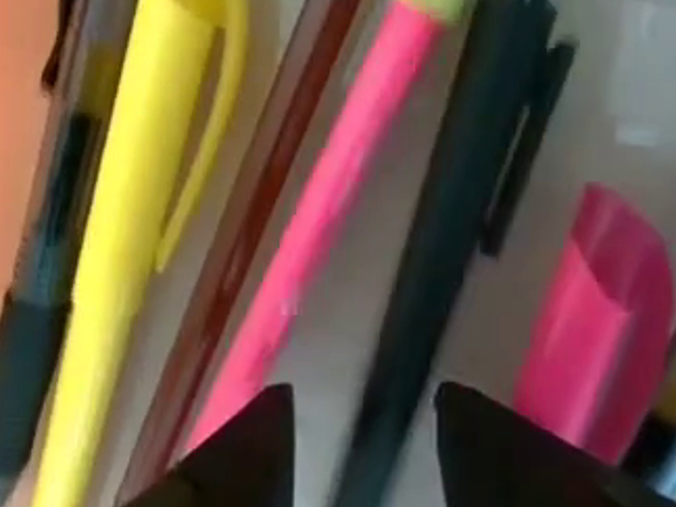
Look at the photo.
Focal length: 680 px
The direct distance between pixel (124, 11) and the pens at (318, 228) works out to 4.2 cm.
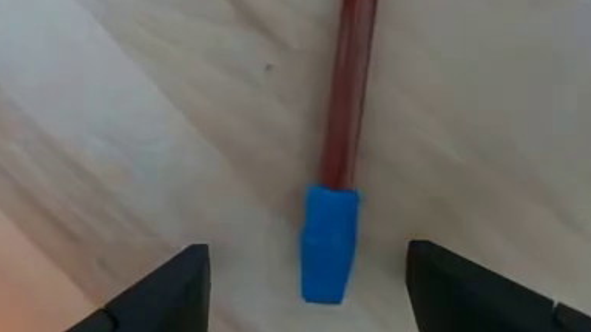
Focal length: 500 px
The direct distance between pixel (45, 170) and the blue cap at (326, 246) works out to 6.5 cm.
